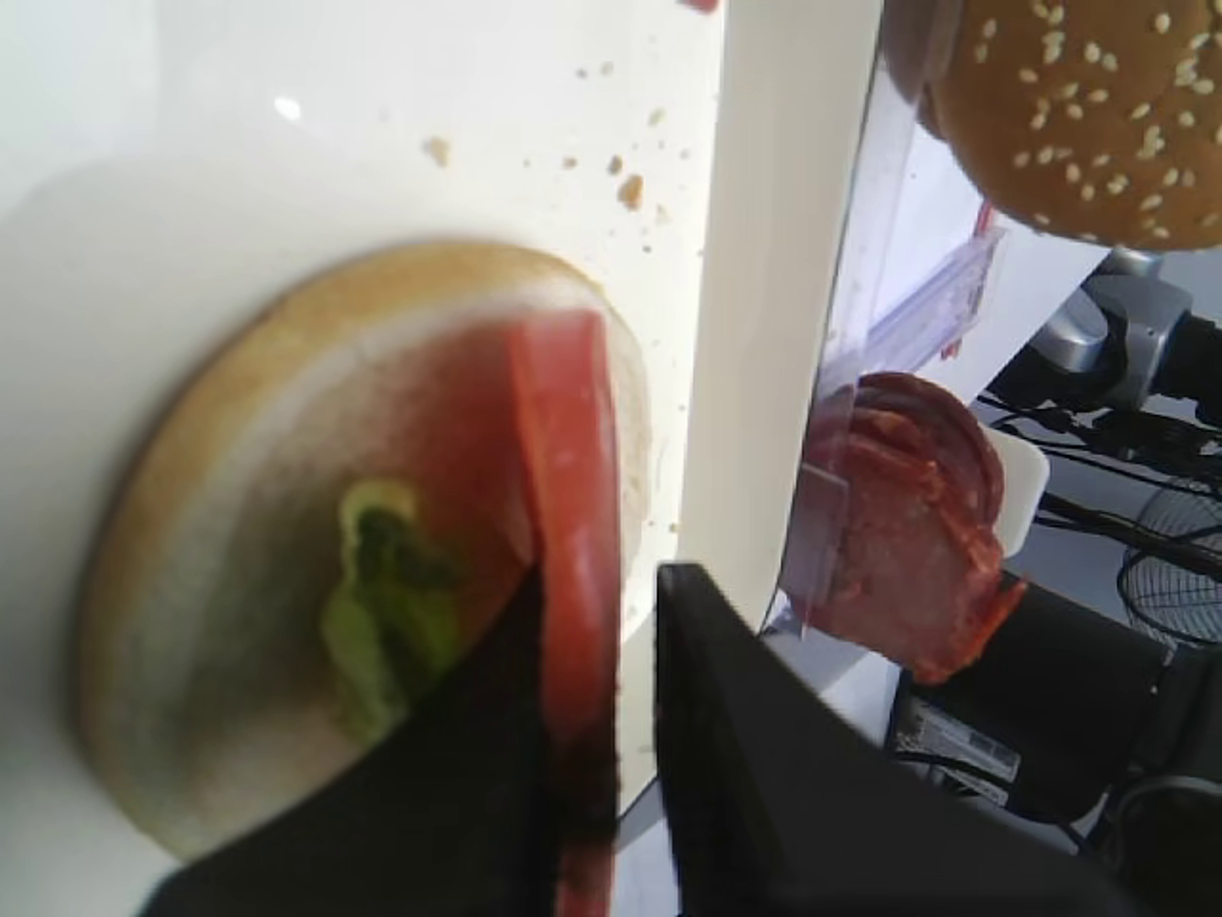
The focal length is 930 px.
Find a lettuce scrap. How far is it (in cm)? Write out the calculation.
Position in the image: (392, 612)
Opposite edges: (322, 616), (457, 605)
Size in pixels = sqrt((457 - 322)^2 + (616 - 605)^2) = 135 px
Real size ≈ 1.6 cm
Depth = focal length * real size / size in pixels = 930 * 1.6 / 135 = 11.0 cm
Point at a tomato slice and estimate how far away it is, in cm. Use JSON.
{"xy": [568, 518], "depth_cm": 9.7}
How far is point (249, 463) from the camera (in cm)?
9.8
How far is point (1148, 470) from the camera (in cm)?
95.6
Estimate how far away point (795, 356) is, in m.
0.187
